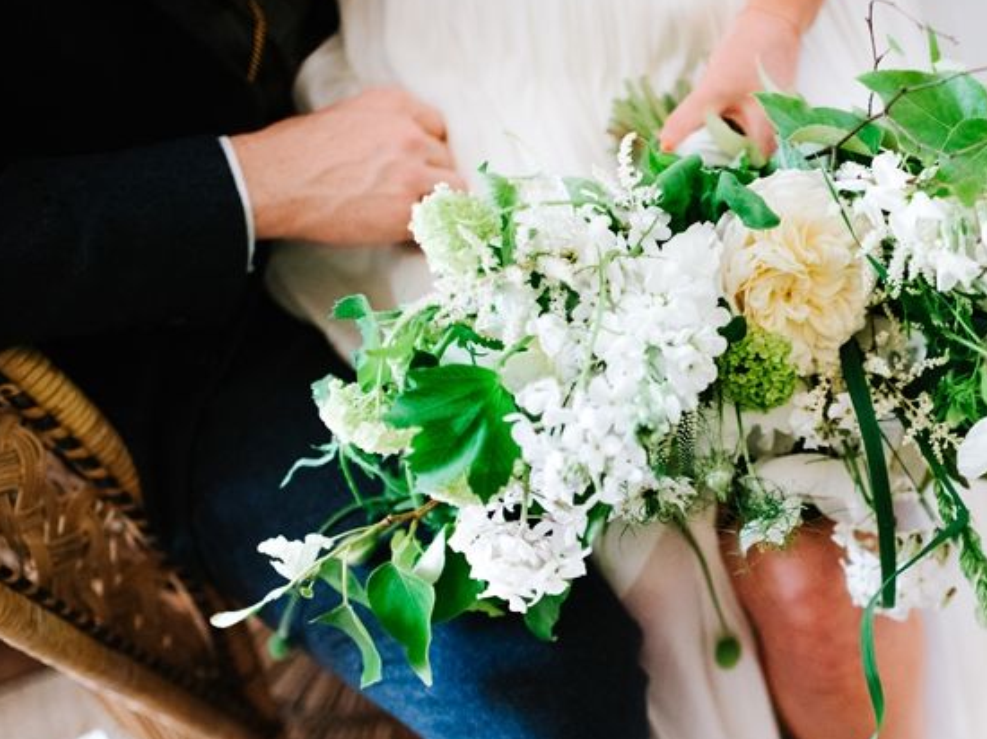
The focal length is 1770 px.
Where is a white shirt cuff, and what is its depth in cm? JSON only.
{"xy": [243, 198], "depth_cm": 117.2}
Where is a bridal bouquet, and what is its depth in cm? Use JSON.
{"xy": [768, 352], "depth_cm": 96.0}
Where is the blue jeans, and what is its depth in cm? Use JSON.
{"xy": [481, 695], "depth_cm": 115.6}
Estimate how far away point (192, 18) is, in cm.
118.3
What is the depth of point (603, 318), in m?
0.924
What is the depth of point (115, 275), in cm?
116.4
